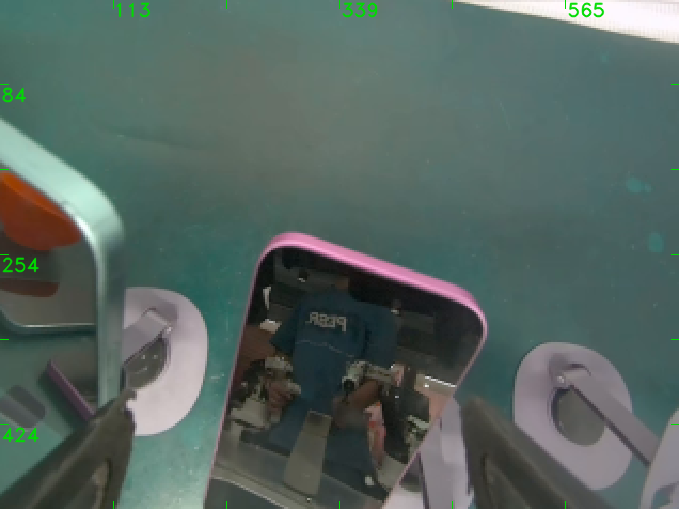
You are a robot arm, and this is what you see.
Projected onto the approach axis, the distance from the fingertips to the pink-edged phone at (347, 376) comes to 1.5 cm.
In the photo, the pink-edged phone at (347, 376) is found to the right of the gripper.
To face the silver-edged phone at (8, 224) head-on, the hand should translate 6.4 cm to the left and 5.3 cm up.
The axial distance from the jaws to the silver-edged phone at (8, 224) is 0.7 cm.
